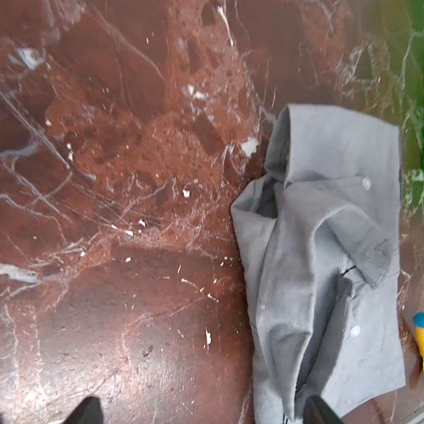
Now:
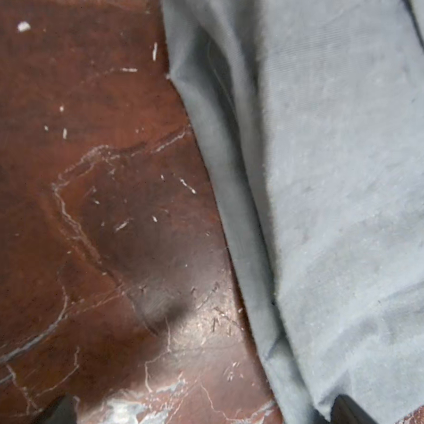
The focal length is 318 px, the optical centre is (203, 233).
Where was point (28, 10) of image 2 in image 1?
[131, 252]
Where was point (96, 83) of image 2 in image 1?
[151, 283]
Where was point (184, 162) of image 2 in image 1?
[181, 321]
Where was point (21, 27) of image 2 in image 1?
[127, 259]
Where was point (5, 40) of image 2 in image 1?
[119, 265]
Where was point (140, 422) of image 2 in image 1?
out of view
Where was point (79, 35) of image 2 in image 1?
[149, 261]
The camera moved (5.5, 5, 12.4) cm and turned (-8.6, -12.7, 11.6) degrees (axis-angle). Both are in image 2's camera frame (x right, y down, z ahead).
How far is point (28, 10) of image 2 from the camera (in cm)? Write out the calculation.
Same point in image 1: (131, 252)
Lens distortion: small, but non-square pixels can throw off triangulation
Depth by eye: about 10.0 cm
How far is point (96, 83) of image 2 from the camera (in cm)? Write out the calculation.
Same point in image 1: (151, 283)
Lens distortion: small, but non-square pixels can throw off triangulation
Depth by eye: about 11.1 cm
